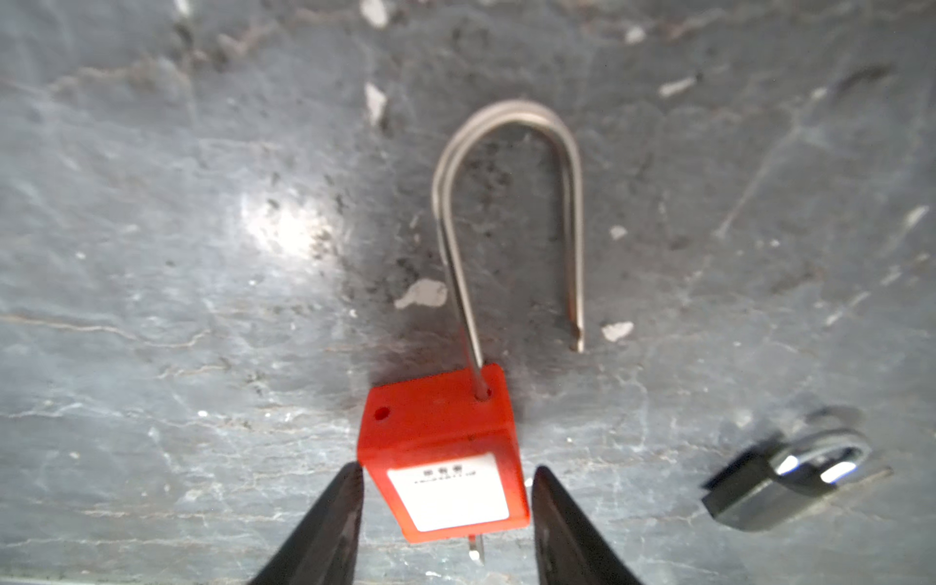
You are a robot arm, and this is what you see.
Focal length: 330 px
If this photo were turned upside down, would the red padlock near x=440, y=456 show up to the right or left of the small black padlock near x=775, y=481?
Right.

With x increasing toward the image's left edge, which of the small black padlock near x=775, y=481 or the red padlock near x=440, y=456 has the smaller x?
The small black padlock.

